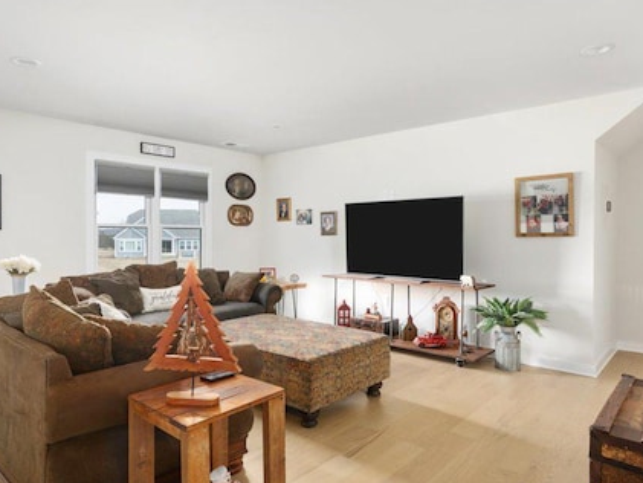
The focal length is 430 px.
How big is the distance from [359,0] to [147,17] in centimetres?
124

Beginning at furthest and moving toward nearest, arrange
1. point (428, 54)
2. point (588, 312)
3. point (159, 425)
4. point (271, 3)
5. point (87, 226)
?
point (87, 226) > point (588, 312) > point (428, 54) > point (271, 3) > point (159, 425)

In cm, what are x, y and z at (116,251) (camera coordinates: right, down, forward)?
(-256, 12, 528)

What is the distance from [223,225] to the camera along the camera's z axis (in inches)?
252

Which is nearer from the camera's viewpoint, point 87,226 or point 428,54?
point 428,54

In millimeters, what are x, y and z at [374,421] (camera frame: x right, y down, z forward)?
(366, 1244, 3004)

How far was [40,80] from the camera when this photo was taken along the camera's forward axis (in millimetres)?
3443

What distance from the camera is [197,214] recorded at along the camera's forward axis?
6.19 meters

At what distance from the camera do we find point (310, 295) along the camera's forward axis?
6306 mm

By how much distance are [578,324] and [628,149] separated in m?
2.17

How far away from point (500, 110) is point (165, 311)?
13.4 feet

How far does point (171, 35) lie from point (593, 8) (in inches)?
97.6

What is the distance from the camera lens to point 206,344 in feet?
5.70

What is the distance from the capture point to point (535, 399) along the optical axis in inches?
135

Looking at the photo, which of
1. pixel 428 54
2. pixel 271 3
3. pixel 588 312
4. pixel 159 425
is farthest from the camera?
pixel 588 312

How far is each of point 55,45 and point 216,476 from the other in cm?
283

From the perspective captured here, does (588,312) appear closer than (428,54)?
No

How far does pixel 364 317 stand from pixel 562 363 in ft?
6.90

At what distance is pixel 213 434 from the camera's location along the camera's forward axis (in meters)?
1.85

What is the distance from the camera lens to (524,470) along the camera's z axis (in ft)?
7.88

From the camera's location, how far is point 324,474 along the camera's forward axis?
233 centimetres

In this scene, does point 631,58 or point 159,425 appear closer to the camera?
point 159,425

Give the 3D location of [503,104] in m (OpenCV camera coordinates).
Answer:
(1.76, -1.33, 4.21)
